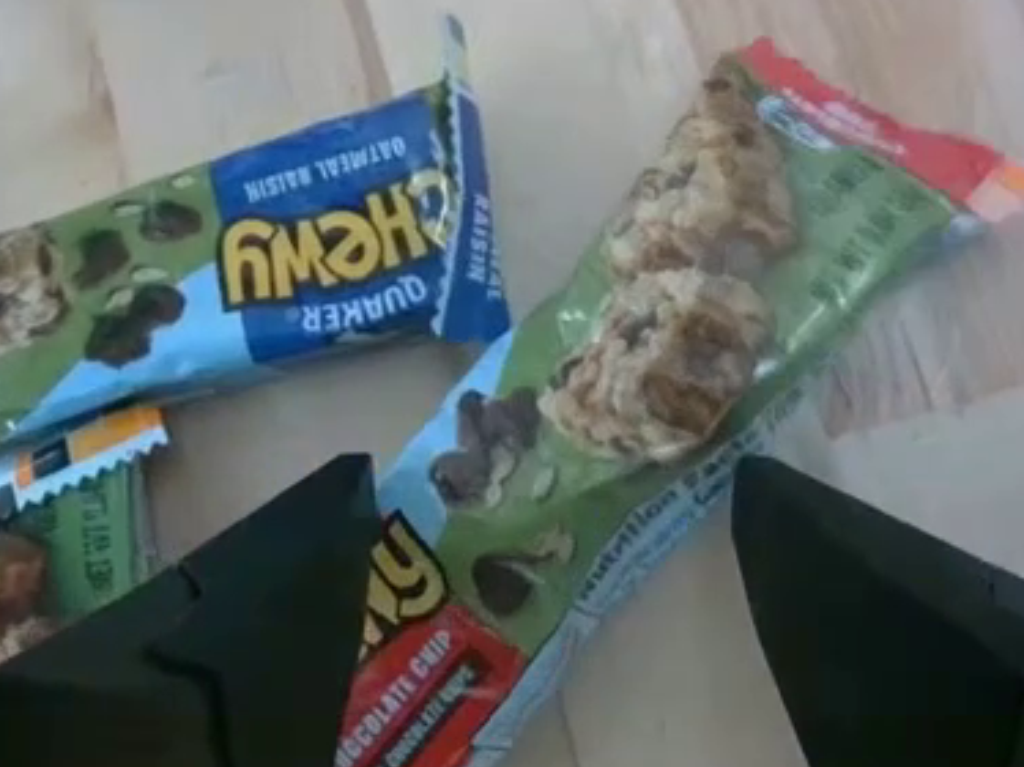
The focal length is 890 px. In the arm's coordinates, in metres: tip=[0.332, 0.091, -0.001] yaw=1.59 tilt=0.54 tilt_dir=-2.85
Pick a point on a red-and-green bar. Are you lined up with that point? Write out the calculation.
Red-and-green bar: pixel (672, 360)
Where the gripper would land: (556, 490)
Error right in the image ≈ 0.014 m
Error up in the image ≈ 0.015 m
Image right, in the arm's axes = (cos(yaw), sin(yaw)) = (cos(1.59), sin(1.59)) = (-0.019, 1.000)
Image up, in the arm's axes = (-sin(yaw), cos(yaw)) = (-1.000, -0.019)
Move = error right × image right + error up × image up = 0.014 × (-0.019, 1.000) + 0.015 × (-1.000, -0.019) = (-0.015, 0.014) m
Target = tip + move = (0.332, 0.091) + (-0.015, 0.014) = (0.317, 0.105) m
Length of the move = √((-0.015)² + 0.014²) = 0.021 m
Lined up (within 0.02 m)? 0.021 ≥ 0.02, so no
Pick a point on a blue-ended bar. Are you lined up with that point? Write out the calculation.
Blue-ended bar: pixel (99, 308)
Where the gripper would land: (556, 490)
Error right in the image ≈ -0.061 m
Error up in the image ≈ 0.024 m
Image right, in the arm's axes = (cos(yaw), sin(yaw)) = (cos(1.59), sin(1.59)) = (-0.019, 1.000)
Image up, in the arm's axes = (-sin(yaw), cos(yaw)) = (-1.000, -0.019)
Move = error right × image right + error up × image up = -0.061 × (-0.019, 1.000) + 0.024 × (-1.000, -0.019) = (-0.023, -0.061) m
Target = tip + move = (0.332, 0.091) + (-0.023, -0.061) = (0.309, 0.030) m
Length of the move = √((-0.023)² + (-0.061)²) = 0.065 m
Lined up (within 0.02 m)? 0.065 ≥ 0.02, so no
